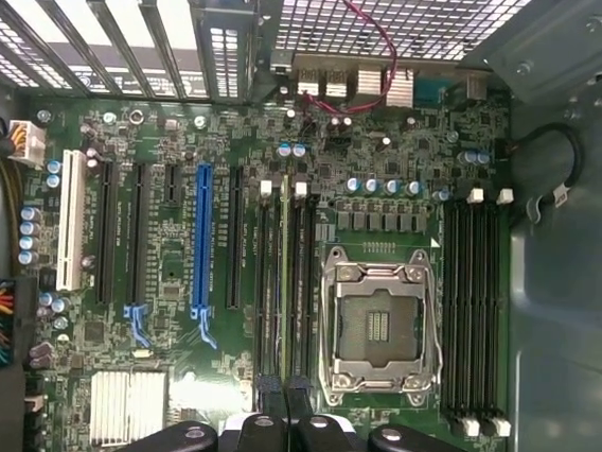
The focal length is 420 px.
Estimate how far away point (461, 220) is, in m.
0.278
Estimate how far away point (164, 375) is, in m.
0.262
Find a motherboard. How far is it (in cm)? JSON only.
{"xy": [212, 249], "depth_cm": 27.1}
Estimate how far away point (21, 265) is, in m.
0.262
